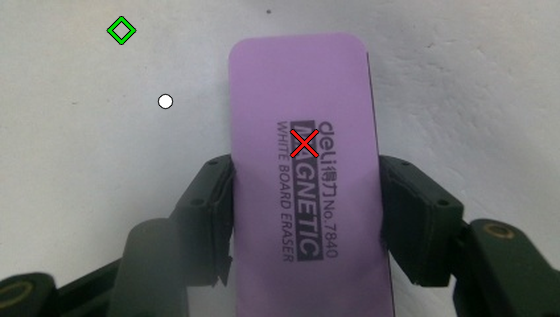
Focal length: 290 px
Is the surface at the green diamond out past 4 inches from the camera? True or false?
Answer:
true
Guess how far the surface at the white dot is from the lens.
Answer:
roughly 5.1 inches
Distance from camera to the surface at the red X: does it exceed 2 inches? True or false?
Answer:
true
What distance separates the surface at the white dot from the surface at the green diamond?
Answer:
roughly 1.6 inches
